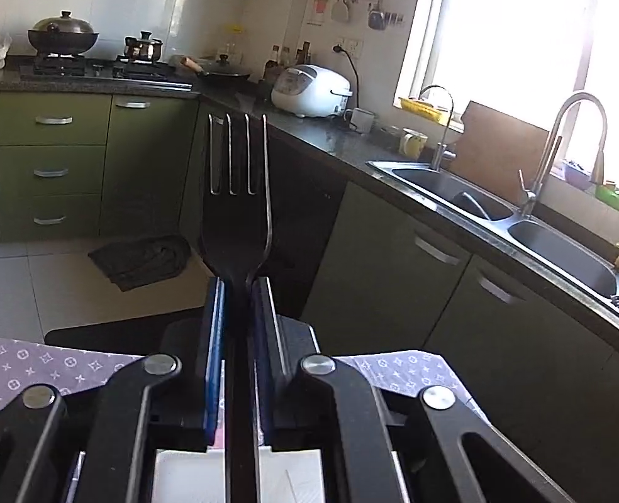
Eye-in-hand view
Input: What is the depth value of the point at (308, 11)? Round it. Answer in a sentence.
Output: The estimated depth of the point at (308, 11) from the camera is 1.7 m.
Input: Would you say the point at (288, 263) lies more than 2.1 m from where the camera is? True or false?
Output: false
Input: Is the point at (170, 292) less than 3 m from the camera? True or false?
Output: true
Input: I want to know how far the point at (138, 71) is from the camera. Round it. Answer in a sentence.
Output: The distance between the lens and the point at (138, 71) is 1.5 m.
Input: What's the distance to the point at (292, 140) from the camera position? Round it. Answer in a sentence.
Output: The point at (292, 140) lies at roughly 1.2 m from the camera.
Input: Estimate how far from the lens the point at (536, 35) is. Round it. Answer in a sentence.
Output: The distance between the camera and the point at (536, 35) comes out to 1.1 m.
